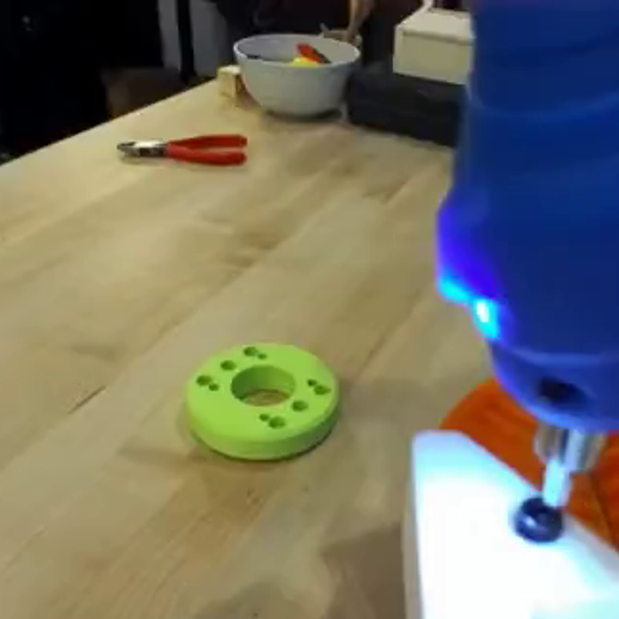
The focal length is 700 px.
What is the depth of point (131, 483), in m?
0.369
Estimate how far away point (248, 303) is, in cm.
51.7
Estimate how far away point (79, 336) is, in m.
0.472
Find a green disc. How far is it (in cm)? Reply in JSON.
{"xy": [261, 399], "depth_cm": 42.6}
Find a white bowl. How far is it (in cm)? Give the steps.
Pixel: (294, 77)
Edges: (241, 72), (348, 78)
Apparent size = √((348 - 241)² + (78 - 72)²) = 107 px
Actual size ≈ 12.6 cm
Depth = focal length · actual size / apparent size = 700 · 12.6 / 107 = 82.4 cm
